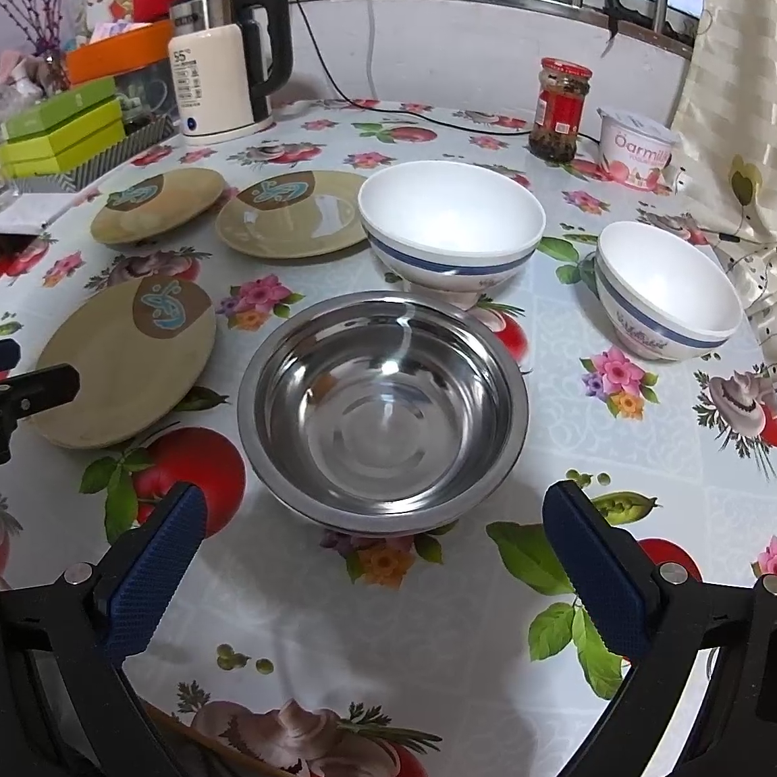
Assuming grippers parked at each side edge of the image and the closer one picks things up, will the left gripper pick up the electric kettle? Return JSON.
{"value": "yes"}

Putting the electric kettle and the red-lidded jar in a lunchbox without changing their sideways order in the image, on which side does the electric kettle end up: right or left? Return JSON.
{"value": "left"}

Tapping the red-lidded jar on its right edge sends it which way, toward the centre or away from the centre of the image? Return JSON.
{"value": "toward the centre"}

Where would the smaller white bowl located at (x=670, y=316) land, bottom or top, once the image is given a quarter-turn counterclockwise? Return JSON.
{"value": "top"}

